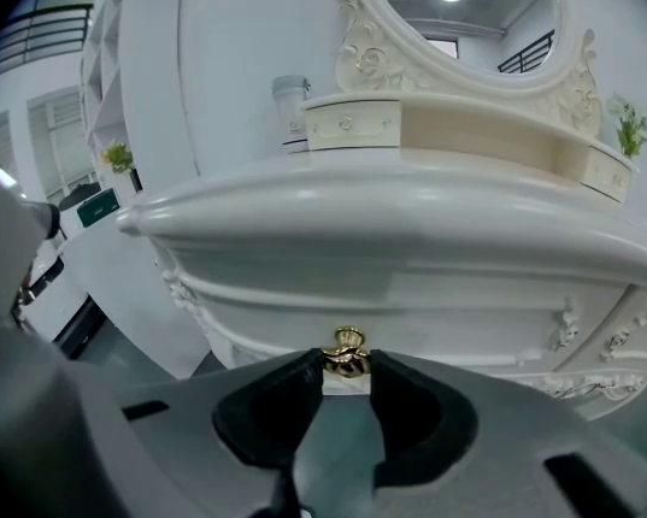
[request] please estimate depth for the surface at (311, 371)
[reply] The distance between the lens and the surface at (311, 371) is 8.4 centimetres.
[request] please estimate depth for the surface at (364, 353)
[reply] The distance between the lens and the surface at (364, 353) is 9.6 centimetres.
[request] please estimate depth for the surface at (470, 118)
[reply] The distance between the lens and the surface at (470, 118) is 20.3 centimetres.
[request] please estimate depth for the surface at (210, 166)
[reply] The distance between the lens and the surface at (210, 166) is 64.8 centimetres.
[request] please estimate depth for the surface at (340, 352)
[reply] The distance between the lens and the surface at (340, 352) is 9.9 centimetres.
